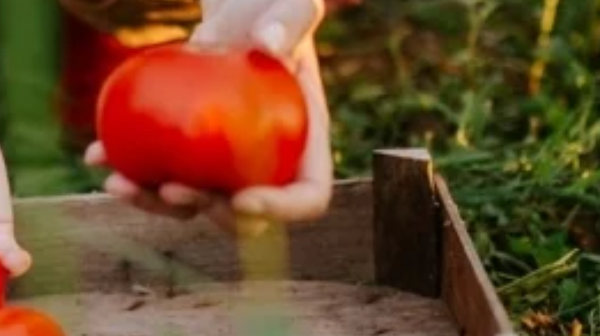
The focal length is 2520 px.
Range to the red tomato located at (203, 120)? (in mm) about 1111 mm
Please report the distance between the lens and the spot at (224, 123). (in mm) about 1109 mm
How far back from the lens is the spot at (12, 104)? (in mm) about 1574 mm
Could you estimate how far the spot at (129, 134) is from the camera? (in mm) about 1135 mm
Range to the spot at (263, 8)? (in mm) about 1169 mm
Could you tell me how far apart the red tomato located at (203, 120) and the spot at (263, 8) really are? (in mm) about 86 mm
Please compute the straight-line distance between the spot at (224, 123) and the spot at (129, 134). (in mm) about 48 mm
